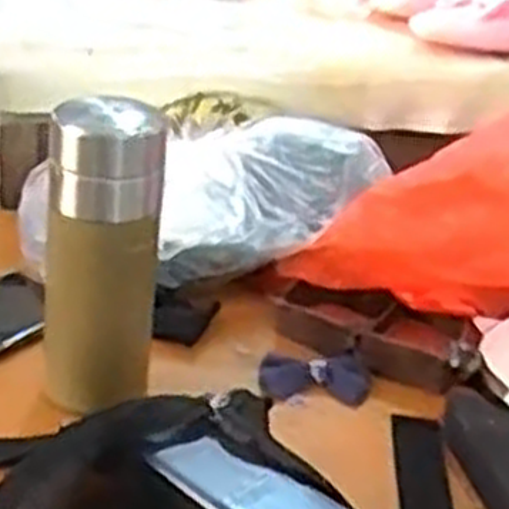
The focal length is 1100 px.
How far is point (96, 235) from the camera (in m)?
0.658
